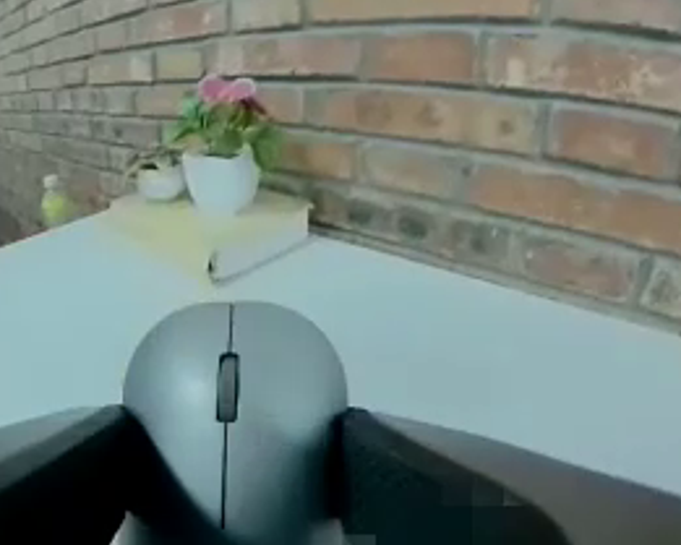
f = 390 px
### How far is the grey computer mouse at 230,468 to point 580,209 (cm)? Round it.
37 centimeters

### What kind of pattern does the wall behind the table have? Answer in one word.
Brick

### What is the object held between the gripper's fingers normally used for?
Controlling a computer's pointer

### what depth is point 163,301 at
Give it in cm. Round it.
35 centimeters

### How far into the scene is the grey computer mouse at 230,468, counting from the camera (cm)? Round it.
8 centimeters

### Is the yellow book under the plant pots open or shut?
The yellow book is shut.

